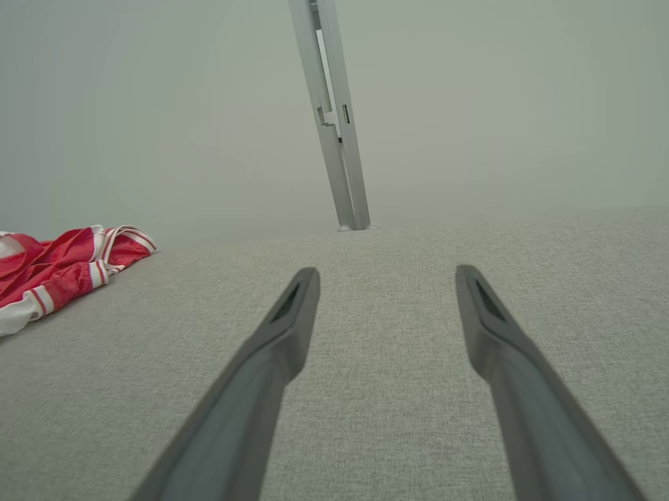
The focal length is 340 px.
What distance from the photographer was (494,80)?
0.595 metres

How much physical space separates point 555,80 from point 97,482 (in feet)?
2.595

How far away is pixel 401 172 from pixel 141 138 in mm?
587

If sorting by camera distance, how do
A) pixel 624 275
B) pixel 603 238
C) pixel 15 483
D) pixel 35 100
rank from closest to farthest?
pixel 15 483 → pixel 624 275 → pixel 603 238 → pixel 35 100

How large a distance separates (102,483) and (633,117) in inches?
34.48

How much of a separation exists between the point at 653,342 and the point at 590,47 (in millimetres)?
574

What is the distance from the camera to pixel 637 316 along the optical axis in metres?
0.236

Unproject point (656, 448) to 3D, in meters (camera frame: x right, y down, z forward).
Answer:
(0.173, 0.108, 0.161)

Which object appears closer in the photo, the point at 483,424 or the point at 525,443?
the point at 525,443

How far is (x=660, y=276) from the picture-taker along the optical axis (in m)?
0.268

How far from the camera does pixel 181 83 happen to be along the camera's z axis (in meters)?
0.731

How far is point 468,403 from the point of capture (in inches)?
8.22

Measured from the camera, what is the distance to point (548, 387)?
6.2 centimetres

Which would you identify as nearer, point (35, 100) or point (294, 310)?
point (294, 310)

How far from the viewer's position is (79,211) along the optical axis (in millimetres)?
947

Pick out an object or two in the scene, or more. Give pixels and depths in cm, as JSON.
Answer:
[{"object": "garment", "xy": [13, 277], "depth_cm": 42.5}]

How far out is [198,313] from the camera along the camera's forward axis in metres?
0.358

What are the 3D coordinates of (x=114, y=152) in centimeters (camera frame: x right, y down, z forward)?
(-50.5, -22.6, 84.0)
